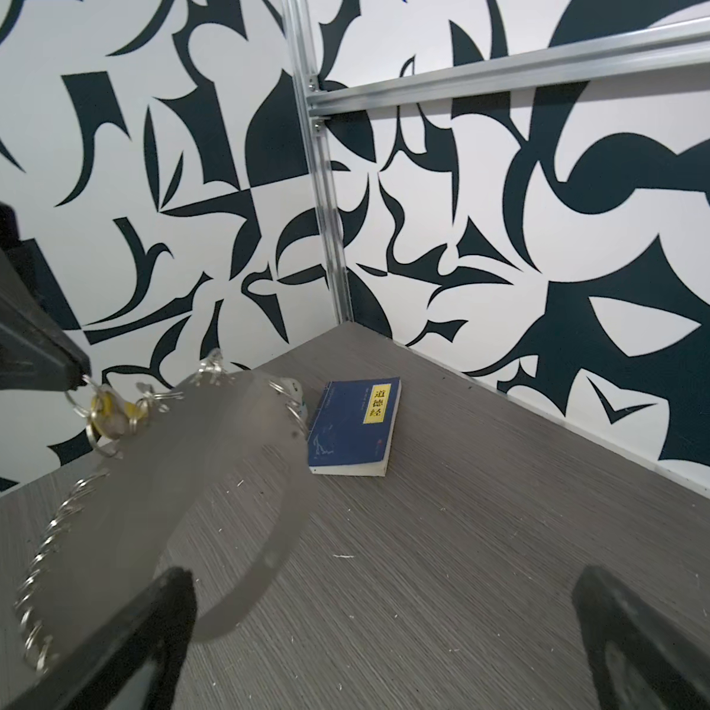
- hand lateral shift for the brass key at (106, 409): left 131 mm
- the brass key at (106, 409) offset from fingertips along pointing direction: 98 mm
